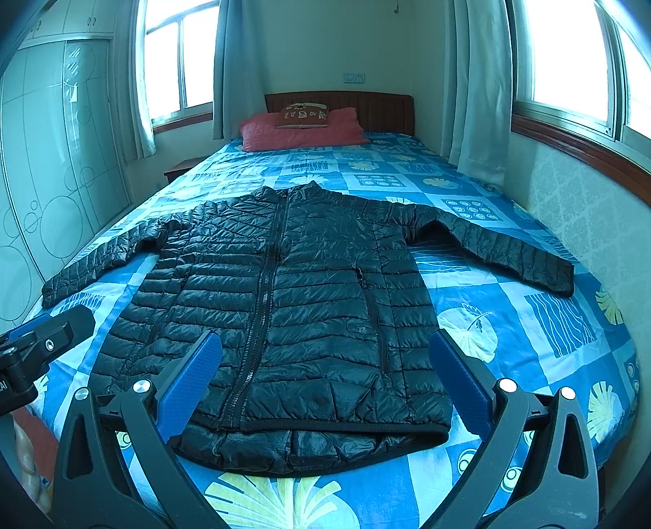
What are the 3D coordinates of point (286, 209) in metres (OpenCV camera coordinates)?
(-0.100, -0.136, 0.613)

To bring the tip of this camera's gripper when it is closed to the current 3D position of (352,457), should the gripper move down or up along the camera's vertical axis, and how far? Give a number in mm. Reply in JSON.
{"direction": "down", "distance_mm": 135}

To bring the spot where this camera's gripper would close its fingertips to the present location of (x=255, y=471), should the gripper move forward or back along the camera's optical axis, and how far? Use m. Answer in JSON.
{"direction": "forward", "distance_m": 0.023}

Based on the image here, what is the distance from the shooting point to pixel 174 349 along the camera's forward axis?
0.846 feet

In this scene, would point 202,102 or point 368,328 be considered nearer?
point 368,328

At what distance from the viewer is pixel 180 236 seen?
49.9 centimetres

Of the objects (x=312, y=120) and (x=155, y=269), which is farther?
(x=312, y=120)

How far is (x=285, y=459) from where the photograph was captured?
160mm

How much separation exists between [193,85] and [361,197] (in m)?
2.086

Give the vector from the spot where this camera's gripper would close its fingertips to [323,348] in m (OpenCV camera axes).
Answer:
(-0.004, 0.058, 0.141)

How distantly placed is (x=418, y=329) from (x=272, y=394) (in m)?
0.204

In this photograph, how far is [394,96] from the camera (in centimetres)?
152.4

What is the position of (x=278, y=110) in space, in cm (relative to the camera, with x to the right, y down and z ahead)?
(-35.9, -114.3, 160.1)

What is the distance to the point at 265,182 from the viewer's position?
843mm

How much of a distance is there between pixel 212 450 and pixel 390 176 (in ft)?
3.038

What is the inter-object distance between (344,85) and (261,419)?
6.603ft

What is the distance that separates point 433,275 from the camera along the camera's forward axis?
1.365ft

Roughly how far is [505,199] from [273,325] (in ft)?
2.802

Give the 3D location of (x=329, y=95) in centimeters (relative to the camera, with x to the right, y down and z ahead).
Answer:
(2.7, -123.6, 154.7)

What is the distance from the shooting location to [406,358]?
274 mm

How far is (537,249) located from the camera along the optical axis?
0.424 metres

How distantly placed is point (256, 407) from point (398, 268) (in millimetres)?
310

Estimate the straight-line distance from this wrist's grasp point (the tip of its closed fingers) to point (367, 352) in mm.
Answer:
161

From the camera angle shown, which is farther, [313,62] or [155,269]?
[313,62]

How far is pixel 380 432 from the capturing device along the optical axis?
190 millimetres

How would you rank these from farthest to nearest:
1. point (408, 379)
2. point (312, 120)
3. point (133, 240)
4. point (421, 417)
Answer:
1. point (312, 120)
2. point (133, 240)
3. point (408, 379)
4. point (421, 417)

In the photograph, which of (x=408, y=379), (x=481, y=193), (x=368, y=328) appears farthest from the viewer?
(x=481, y=193)
